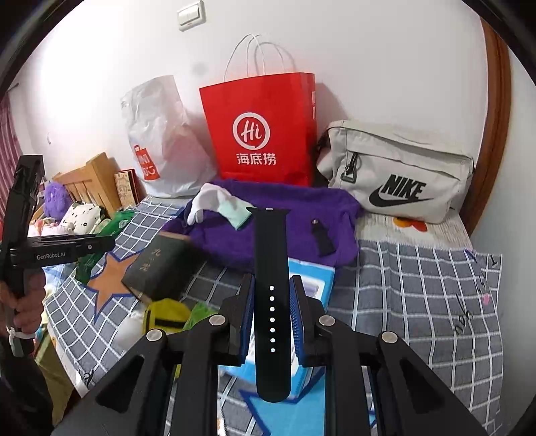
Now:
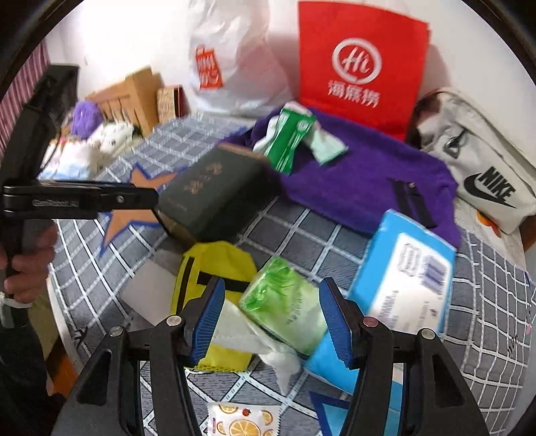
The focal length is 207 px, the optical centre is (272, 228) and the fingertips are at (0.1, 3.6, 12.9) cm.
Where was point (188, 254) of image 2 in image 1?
[147, 309]
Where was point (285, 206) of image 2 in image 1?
[210, 268]
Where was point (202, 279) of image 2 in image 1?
[157, 323]
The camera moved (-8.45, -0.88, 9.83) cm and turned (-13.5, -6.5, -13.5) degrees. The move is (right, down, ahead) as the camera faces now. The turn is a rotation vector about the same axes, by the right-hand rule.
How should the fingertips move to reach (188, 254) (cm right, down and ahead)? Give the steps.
Same point in image 1: (147, 309)
Lens distortion: too large to triangulate
Depth ≈ 16.0 cm
Right of the camera ≈ -6.9 cm
Down from the camera ≈ 2.1 cm
From the fingertips = (right, down, depth) - fingertips = (-6.9, 2.1, 16.0) - (0.1, 3.6, 12.9) = (-7.0, -1.5, 3.1) cm
Between the fingers? no
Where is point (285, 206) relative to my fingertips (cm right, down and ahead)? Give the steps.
Same point in image 1: (210, 268)
Lens distortion: too large to triangulate
Depth ≈ 25.1 cm
Right of the camera = (x - centre x) · depth / focal length = (285 - 272) · 25.1 / 207 = 1.6 cm
Down from the camera = (y - centre y) · depth / focal length = (206 - 228) · 25.1 / 207 = -2.7 cm
From the fingertips = (right, down, depth) - fingertips = (1.6, -2.7, 25.1) - (0.1, 3.6, 12.9) = (1.5, -6.3, 12.2) cm
Between the fingers? no
